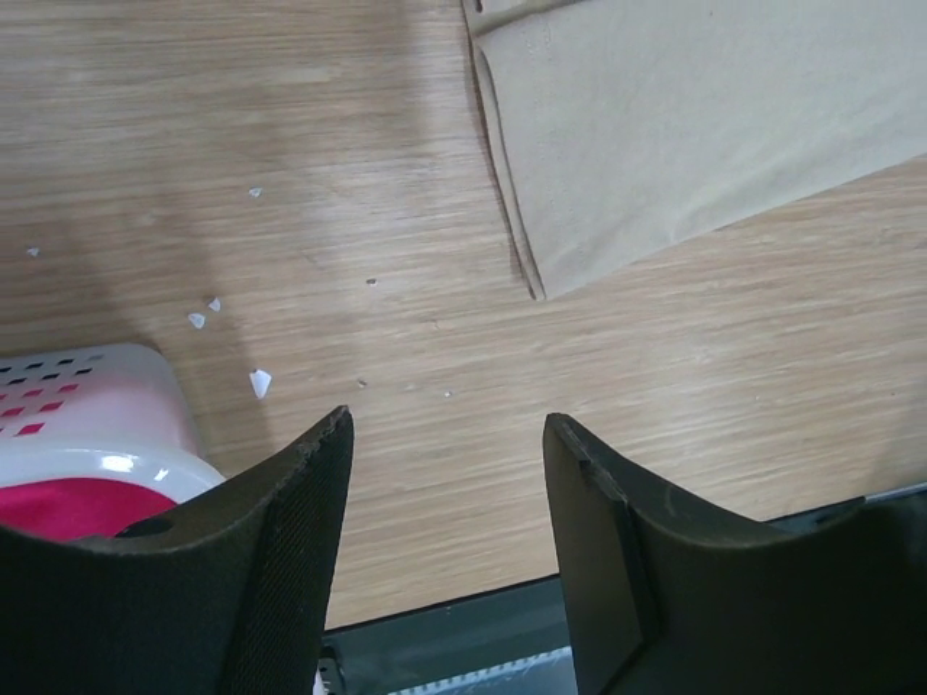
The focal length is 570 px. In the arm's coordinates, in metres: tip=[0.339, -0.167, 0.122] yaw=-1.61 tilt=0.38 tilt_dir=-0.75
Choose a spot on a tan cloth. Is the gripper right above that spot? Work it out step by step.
Tan cloth: at (652, 123)
Spot straight below the gripper: (386, 250)
Error right in the picture ≈ 0.113 m
Error up in the picture ≈ 0.045 m
Picture right, in the arm's axes = (cos(yaw), sin(yaw)) = (cos(-1.61), sin(-1.61)) = (-0.039, -0.999)
Picture up, in the arm's axes = (-sin(yaw), cos(yaw)) = (0.999, -0.039)
Move = error right × picture right + error up × picture up = 0.113 × (-0.039, -0.999) + 0.045 × (0.999, -0.039) = (0.041, -0.115) m
New position = tip + move = (0.339, -0.167) + (0.041, -0.115) = (0.380, -0.282) m
Distance to move = √(0.041² + (-0.115)²) = 0.122 m
Lined up (within 0.02 m)? 0.122 ≥ 0.02, so no
